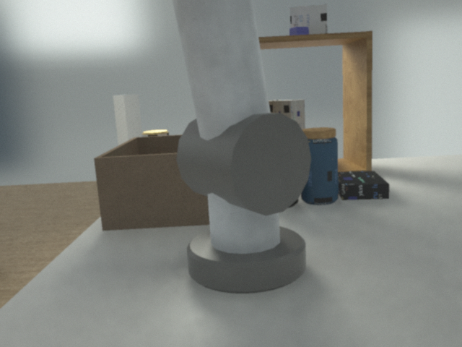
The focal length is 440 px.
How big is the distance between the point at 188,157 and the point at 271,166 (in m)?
0.102

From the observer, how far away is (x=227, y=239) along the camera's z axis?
1.623 ft

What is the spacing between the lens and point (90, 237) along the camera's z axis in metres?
0.691

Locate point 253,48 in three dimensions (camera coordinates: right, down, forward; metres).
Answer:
(0.023, -0.129, 0.455)

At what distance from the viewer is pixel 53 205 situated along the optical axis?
4516 mm

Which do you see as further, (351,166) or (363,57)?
(351,166)

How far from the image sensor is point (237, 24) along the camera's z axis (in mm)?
440

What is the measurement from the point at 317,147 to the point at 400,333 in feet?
1.413

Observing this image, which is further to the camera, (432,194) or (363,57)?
(363,57)

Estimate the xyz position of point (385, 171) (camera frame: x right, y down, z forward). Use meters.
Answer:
(0.369, -0.004, 1.051)

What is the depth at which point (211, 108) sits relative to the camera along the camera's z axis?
462mm

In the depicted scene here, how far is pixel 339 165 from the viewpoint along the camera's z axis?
1.088 metres

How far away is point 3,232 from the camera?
370.0 centimetres

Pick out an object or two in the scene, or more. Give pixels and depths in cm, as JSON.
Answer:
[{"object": "box", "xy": [310, 18], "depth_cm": 104.3}, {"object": "block", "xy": [299, 30], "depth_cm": 97.1}]

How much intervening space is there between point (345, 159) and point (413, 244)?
607 millimetres

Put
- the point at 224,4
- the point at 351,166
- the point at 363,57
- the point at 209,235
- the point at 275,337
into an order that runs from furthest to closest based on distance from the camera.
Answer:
the point at 351,166 > the point at 363,57 > the point at 209,235 > the point at 224,4 > the point at 275,337

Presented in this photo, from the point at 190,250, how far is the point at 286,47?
73.9 cm

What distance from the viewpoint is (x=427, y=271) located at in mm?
502
